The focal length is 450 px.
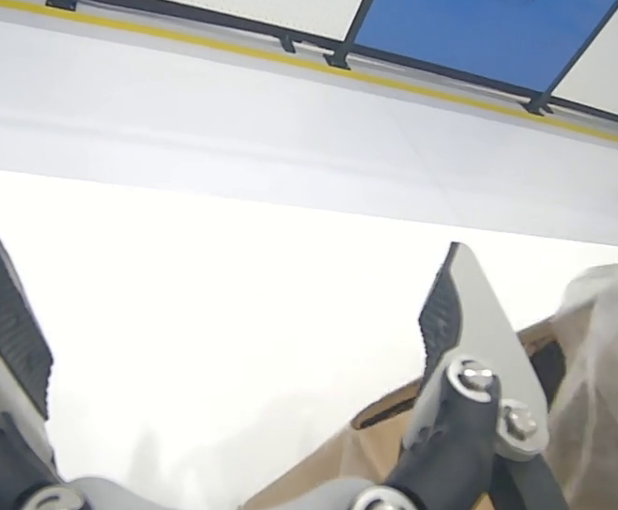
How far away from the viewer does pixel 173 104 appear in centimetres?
167.6

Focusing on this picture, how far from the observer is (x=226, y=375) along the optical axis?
35.9cm

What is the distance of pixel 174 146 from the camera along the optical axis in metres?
1.510

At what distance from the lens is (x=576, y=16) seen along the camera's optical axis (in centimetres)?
269.3

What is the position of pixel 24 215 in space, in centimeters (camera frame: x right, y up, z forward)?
(-25.7, 3.5, 36.8)

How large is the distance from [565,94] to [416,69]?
1.054 m

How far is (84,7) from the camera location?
6.297 feet

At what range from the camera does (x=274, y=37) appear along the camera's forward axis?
93.52 inches

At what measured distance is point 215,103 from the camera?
1.787 meters

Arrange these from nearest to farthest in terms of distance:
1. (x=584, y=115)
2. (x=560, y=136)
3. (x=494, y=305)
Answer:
(x=494, y=305) → (x=560, y=136) → (x=584, y=115)

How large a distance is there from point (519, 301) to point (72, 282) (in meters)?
0.483

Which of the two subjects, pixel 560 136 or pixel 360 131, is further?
pixel 560 136

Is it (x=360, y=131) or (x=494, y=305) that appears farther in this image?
(x=360, y=131)

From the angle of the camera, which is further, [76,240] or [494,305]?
[76,240]

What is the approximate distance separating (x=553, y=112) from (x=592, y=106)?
0.260 meters

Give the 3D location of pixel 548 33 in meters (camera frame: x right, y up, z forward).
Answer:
(1.377, 1.281, 2.736)

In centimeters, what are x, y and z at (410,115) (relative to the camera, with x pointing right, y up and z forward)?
(51.6, 71.0, 237.7)

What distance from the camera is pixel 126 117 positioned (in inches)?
59.41

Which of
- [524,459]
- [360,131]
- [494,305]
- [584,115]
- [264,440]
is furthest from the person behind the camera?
[584,115]

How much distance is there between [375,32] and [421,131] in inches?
25.83

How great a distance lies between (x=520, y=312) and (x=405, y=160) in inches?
62.40

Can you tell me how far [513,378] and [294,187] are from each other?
5.064 feet

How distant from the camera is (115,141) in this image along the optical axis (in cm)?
140.7
